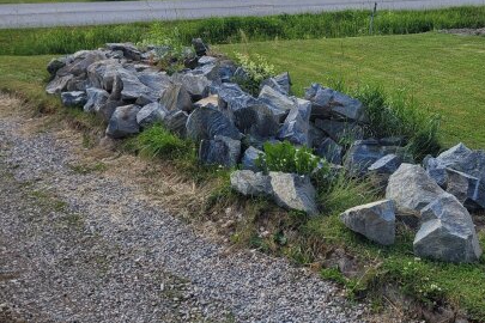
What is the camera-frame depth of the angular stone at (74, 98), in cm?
992.2
